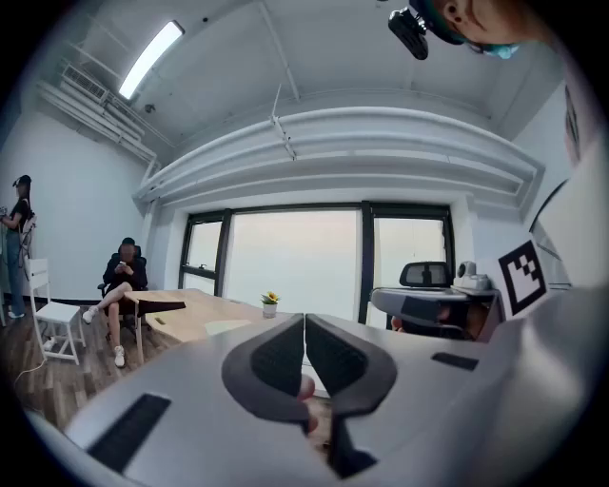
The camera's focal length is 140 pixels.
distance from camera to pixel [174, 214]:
69.7 inches.
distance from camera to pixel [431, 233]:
45.8 inches.
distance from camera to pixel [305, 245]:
59.7 inches.
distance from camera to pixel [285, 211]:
64.5 inches.
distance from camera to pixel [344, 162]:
45.5 inches.
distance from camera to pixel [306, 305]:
55.4 inches.
